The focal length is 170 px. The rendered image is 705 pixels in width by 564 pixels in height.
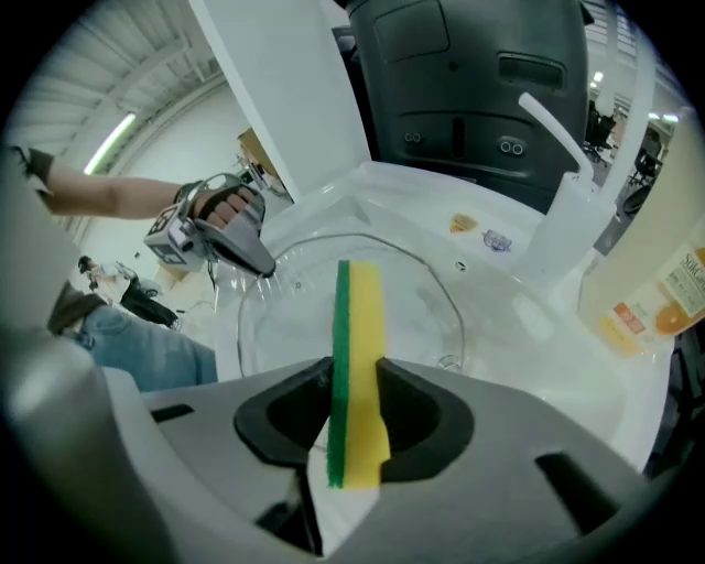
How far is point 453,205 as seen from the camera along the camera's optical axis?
237mm

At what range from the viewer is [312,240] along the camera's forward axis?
353 millimetres

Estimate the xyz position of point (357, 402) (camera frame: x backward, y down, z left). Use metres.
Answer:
(-0.089, 0.078, -0.002)

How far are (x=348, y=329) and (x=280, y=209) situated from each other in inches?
25.14

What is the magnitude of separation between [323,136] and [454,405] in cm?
50.5

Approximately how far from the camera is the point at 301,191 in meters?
0.40

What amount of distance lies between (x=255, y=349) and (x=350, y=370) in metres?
0.21

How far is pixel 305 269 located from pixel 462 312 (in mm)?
288

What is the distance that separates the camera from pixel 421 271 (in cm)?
28.6

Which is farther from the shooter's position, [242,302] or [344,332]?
[242,302]

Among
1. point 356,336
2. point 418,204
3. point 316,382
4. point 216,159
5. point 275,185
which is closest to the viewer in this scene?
point 316,382

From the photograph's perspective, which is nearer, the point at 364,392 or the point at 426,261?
the point at 364,392

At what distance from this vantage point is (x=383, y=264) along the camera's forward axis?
0.984 ft

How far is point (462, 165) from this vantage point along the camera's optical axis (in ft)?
1.02

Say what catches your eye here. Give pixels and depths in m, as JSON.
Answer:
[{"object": "sponge", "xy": [357, 353], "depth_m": 0.101}]

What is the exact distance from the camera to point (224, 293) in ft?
0.92

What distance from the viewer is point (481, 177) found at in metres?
0.30

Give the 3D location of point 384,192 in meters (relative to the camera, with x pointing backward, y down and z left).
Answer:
(-0.319, -0.174, -0.064)
